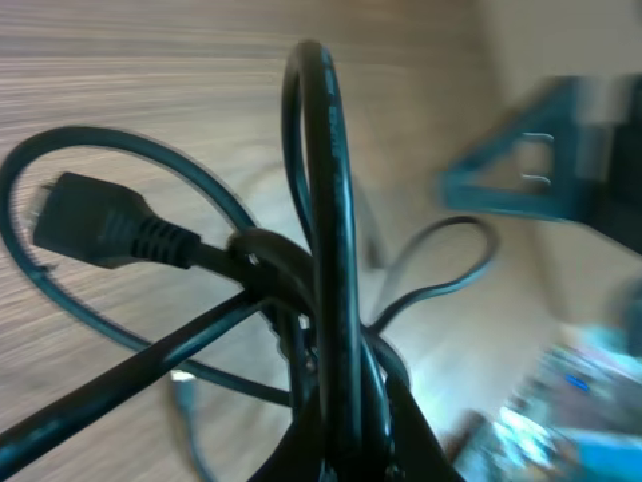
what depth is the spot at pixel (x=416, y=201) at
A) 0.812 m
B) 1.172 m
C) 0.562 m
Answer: C) 0.562 m
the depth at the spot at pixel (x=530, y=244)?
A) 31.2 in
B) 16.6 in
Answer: A) 31.2 in
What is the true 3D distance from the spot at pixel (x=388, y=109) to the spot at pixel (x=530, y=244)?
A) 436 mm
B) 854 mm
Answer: A) 436 mm
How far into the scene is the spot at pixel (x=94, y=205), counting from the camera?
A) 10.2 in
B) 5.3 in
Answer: B) 5.3 in
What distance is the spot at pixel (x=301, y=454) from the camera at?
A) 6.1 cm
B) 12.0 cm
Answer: A) 6.1 cm
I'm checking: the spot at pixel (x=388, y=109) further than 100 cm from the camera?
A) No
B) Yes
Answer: A) No
